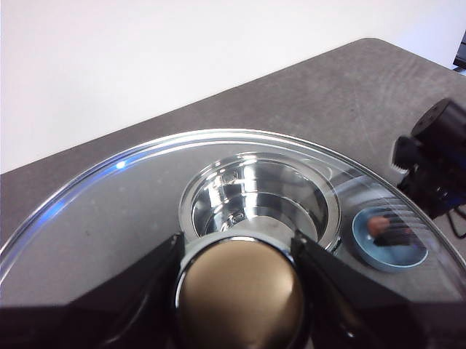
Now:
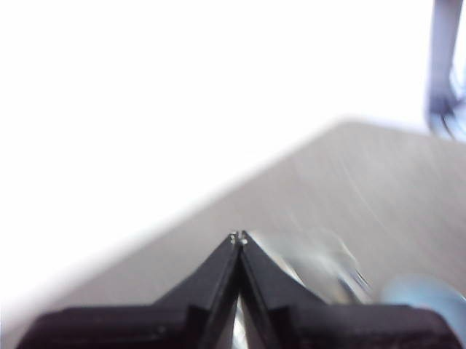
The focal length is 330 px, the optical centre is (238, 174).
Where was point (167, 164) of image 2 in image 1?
[182, 68]
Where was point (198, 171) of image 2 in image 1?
[212, 81]
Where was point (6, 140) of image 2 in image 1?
[26, 15]
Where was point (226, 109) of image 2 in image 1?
[251, 18]
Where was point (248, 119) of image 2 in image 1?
[271, 34]
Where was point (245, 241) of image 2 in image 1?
on the gripper
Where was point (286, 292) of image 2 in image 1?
on the gripper
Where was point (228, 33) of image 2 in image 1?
out of view
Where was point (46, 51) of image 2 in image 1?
out of view
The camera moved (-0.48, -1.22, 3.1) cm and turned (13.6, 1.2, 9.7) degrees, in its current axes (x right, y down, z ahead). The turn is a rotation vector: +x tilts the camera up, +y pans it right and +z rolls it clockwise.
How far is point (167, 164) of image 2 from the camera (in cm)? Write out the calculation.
Match in image 1: (182, 68)
Lens distortion: small
With the camera's turn undone = (182, 68) rotated by (-13.6, -1.2, -9.7) degrees = (167, 160)
Disparity in y = 160 − 164 = -4 px, too small to triangulate
Depth ≈ 86.5 cm
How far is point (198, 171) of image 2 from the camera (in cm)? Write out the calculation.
Match in image 1: (212, 81)
Lens distortion: small
With the camera's turn undone = (212, 81) rotated by (-13.6, -1.2, -9.7) degrees = (198, 167)
Disparity in y = 167 − 171 = -4 px, too small to triangulate
Depth ≈ 93.3 cm
